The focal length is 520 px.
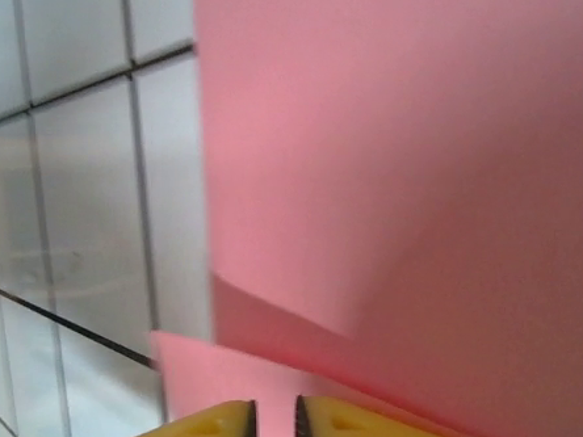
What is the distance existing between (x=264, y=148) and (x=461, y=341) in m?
0.062

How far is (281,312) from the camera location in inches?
4.99

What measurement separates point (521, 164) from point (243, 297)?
3.10 inches

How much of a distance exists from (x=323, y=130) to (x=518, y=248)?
46 mm

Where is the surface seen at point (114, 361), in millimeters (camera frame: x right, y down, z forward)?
(-71, 57, 203)

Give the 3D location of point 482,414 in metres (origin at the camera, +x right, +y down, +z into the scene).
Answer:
(0.034, 0.035, 0.092)

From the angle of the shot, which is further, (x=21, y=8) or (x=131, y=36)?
(x=21, y=8)

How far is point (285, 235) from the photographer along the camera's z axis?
0.404 feet

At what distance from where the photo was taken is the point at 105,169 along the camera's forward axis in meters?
0.187

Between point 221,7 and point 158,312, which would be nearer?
point 221,7

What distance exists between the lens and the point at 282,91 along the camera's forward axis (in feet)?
0.390

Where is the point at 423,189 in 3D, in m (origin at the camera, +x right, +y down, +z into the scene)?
(0.024, -0.005, 0.096)

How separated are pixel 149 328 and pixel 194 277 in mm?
39

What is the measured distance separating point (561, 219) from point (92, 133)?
164 mm

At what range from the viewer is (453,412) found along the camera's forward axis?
0.315 ft

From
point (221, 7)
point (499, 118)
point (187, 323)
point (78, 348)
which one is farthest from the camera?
point (78, 348)

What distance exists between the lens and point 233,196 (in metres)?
0.136

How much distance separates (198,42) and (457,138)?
0.261ft

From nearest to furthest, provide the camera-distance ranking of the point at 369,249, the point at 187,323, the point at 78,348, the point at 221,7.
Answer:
1. the point at 369,249
2. the point at 221,7
3. the point at 187,323
4. the point at 78,348

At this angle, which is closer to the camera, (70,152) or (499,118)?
(499,118)

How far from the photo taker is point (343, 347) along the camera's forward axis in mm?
114

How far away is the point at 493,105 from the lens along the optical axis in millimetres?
86

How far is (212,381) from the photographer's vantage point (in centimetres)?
15.3
